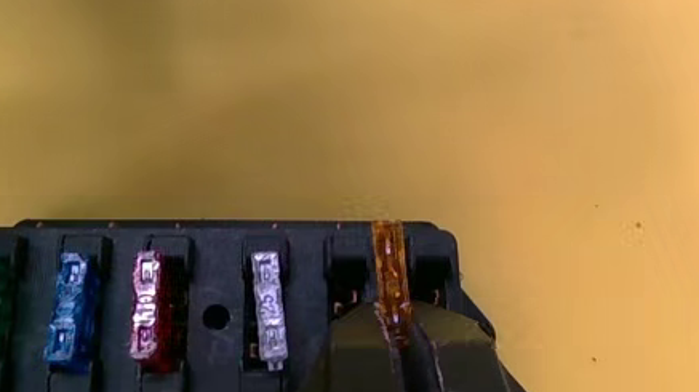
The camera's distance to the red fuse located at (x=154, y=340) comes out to 4 inches.
